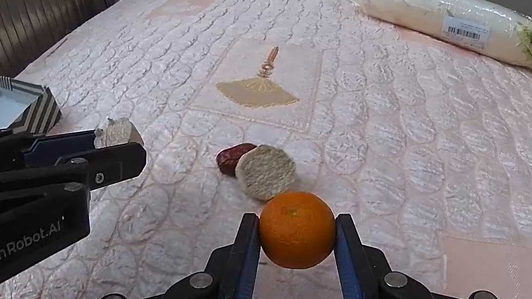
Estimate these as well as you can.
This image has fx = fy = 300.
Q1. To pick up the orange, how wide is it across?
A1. 29 millimetres

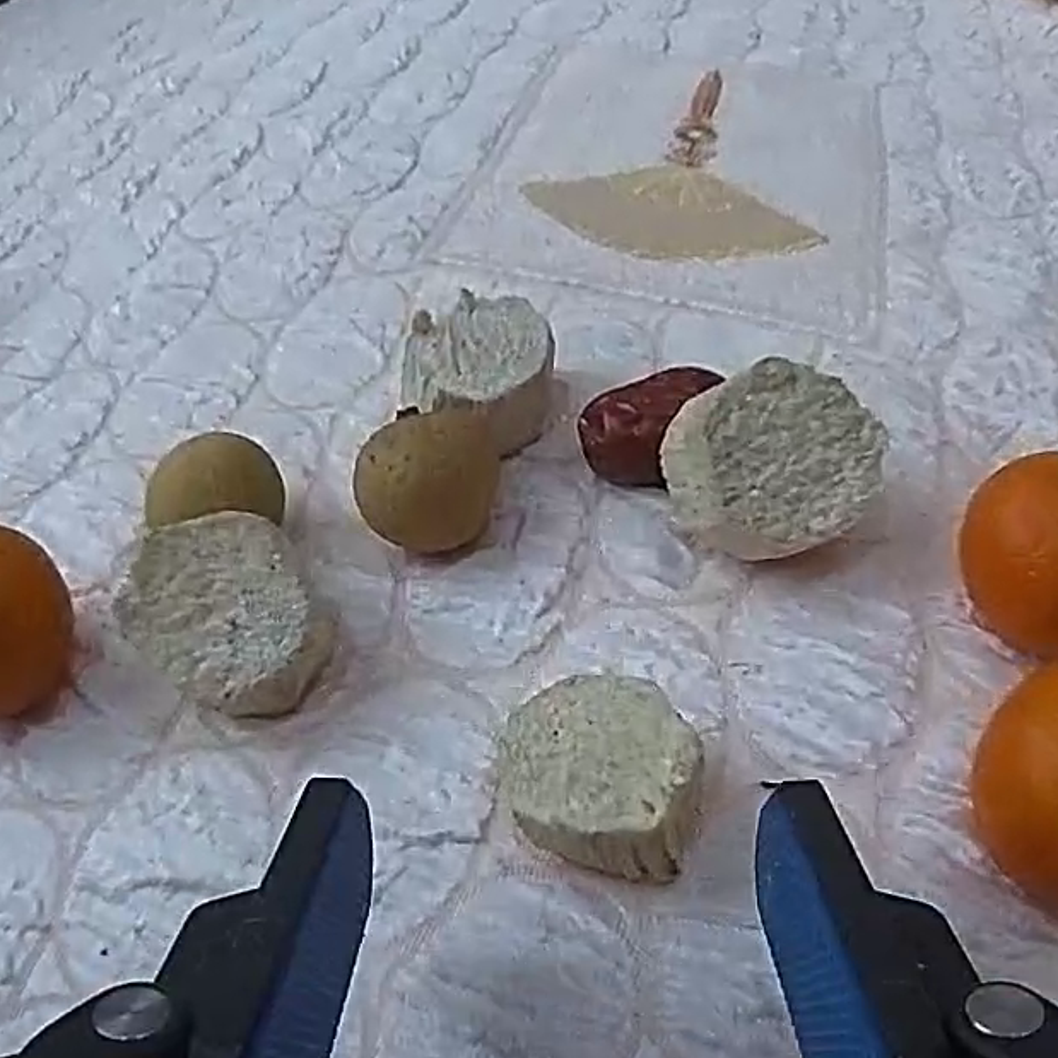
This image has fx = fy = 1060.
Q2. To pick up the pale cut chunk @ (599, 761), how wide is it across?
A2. 27 millimetres

